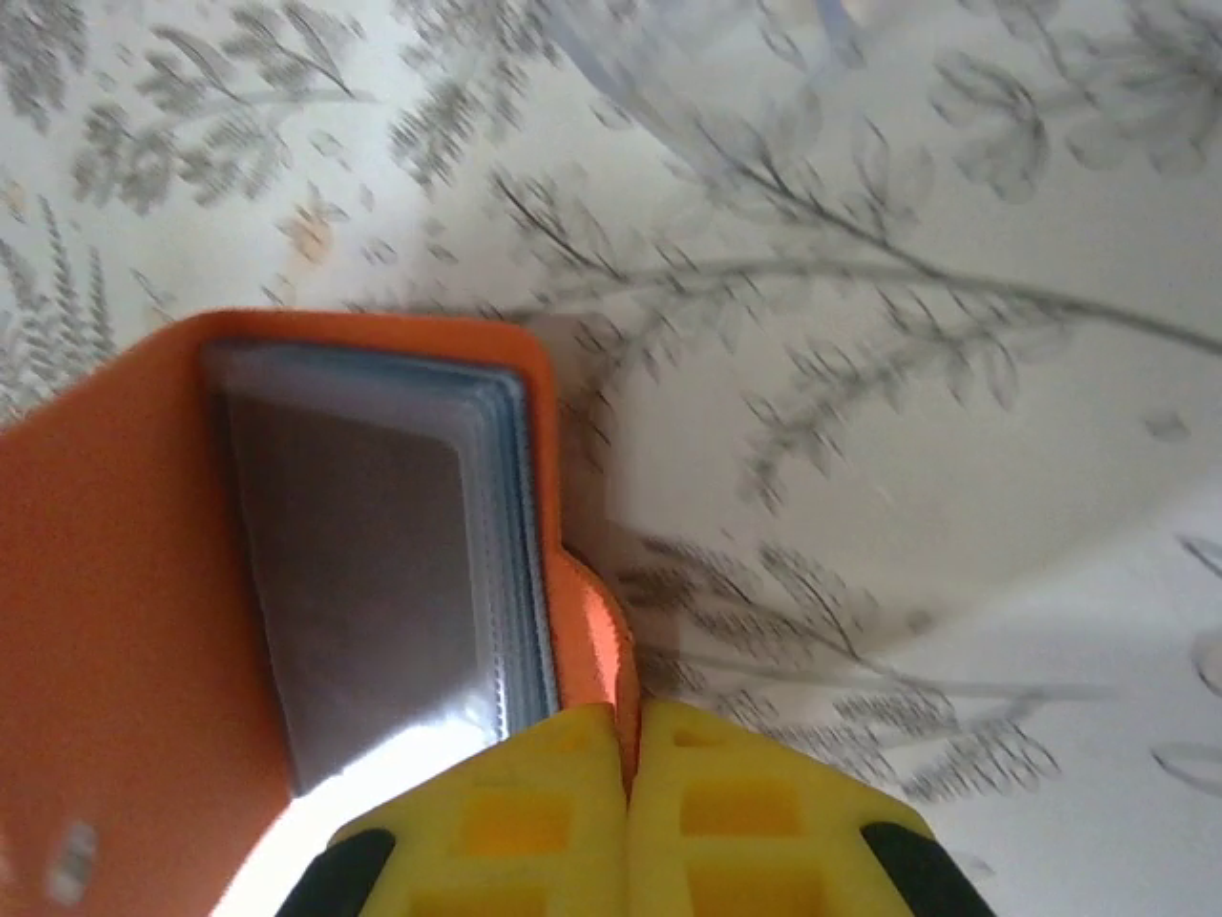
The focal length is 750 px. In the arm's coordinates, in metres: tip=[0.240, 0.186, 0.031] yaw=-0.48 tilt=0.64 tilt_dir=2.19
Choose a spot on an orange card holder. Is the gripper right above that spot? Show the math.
Orange card holder: at (134, 575)
Where the gripper would land: (703, 677)
Offset right in the image ~ -0.092 m
Offset up in the image ~ 0.011 m
Image right, in the arm's axes = (cos(yaw), sin(yaw)) = (cos(-0.48), sin(-0.48)) = (0.887, -0.462)
Image up, in the arm's axes = (-sin(yaw), cos(yaw)) = (0.462, 0.887)
Move = offset right * image right + offset up * image up = -0.092 * (0.887, -0.462) + 0.011 * (0.462, 0.887) = (-0.077, 0.052) m
Target = tip + move = (0.240, 0.186) + (-0.077, 0.052) = (0.163, 0.238) m
Distance to move = sqrt((-0.077)**2 + 0.052**2) = 0.093 m
Lined up (within 0.02 m)? 0.093 >= 0.02, so no
